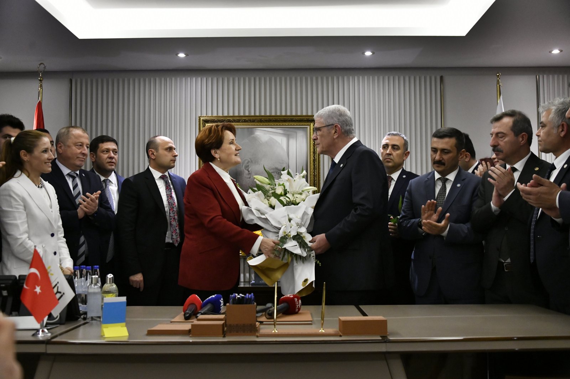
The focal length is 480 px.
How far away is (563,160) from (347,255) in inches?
52.0

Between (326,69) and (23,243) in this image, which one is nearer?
(23,243)

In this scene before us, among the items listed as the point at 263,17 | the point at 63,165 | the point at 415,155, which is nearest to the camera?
the point at 63,165

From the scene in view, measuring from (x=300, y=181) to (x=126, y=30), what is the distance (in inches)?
141

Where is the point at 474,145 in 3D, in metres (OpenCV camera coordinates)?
(2.65, -0.61, 6.71)

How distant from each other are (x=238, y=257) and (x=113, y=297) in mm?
1075

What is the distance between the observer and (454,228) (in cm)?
307

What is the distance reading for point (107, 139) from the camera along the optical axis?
4598mm

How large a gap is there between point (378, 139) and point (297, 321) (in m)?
4.93

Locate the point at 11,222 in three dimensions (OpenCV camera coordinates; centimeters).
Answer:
(-168, 20, 296)

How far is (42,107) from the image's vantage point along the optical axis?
689 centimetres

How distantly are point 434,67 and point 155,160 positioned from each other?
4395mm

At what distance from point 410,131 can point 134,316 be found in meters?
5.26

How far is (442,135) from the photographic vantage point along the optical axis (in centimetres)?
340

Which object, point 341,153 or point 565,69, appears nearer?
point 341,153

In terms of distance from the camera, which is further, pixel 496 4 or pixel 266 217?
pixel 496 4

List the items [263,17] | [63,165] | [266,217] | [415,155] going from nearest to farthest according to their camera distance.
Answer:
[266,217] < [63,165] < [263,17] < [415,155]

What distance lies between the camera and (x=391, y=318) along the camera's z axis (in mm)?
2246

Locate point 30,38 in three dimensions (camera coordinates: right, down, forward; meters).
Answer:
(-2.91, -1.73, 5.52)

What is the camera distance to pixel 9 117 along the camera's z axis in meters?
4.20

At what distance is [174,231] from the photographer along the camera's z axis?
3.98 m

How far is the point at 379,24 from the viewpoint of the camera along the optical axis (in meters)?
5.47

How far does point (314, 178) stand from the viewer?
6590 millimetres
